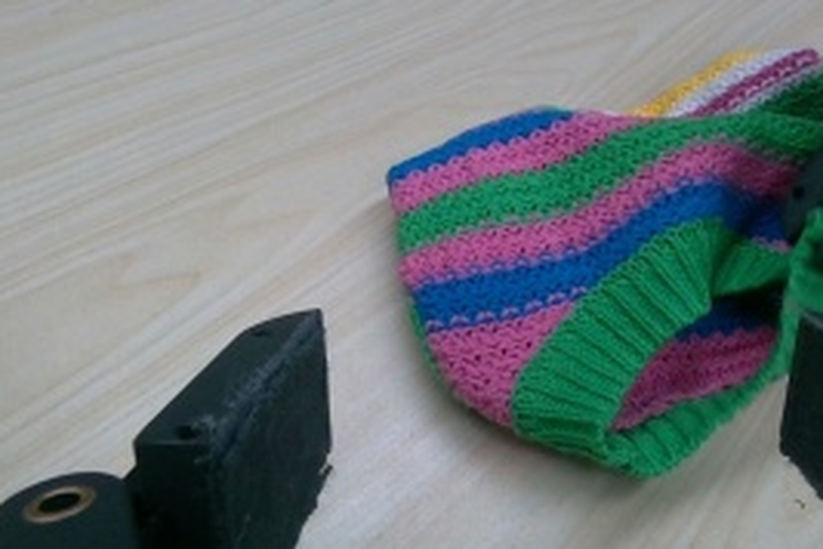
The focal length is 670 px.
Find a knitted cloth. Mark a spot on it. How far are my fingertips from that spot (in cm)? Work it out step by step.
Where the fingertips would meet: pixel (560, 350), depth ≈ 11.2 cm
Knitted cloth: pixel (611, 282), depth ≈ 16.4 cm
Forward = object depth − fingertip depth = 16.4 − 11.2 = 5.2 cm
Right of the fingertips ≈ 1.8 cm
Down from the fingertips ≈ -1.4 cm
Distance = √(forward² + right² + down²) = √(5.2² + 1.8² + (-1.4)²) = 5.7 cm
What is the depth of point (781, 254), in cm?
17.0
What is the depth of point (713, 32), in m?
0.332
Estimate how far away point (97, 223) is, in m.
0.210
